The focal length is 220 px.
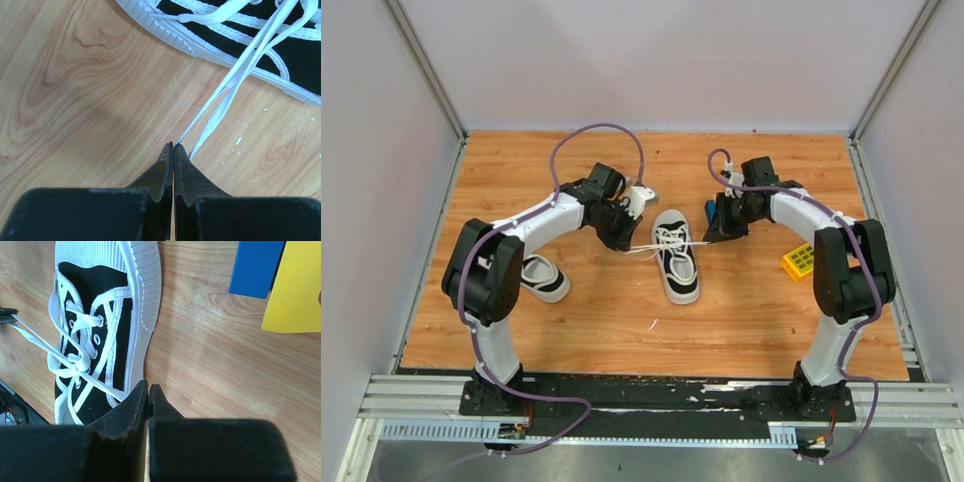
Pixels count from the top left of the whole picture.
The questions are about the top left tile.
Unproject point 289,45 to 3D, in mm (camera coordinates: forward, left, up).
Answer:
(141, -88, 51)

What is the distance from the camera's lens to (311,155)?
0.713 feet

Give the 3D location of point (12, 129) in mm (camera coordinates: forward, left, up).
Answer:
(177, 116, -7)

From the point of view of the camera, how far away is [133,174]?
201 mm

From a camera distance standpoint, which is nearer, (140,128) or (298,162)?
(140,128)

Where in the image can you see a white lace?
(217,116)

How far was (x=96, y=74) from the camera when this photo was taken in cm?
17.1

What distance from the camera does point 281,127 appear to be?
0.203 meters

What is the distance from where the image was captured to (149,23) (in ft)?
0.514

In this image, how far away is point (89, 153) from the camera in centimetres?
19.0

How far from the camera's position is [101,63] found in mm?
169

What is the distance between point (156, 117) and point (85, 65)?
69mm

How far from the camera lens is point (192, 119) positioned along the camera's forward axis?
191mm

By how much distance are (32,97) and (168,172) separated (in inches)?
5.23

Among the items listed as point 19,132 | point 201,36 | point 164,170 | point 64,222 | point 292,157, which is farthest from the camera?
point 292,157

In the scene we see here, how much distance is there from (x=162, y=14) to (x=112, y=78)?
61 millimetres

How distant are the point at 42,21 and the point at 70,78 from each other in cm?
4.1
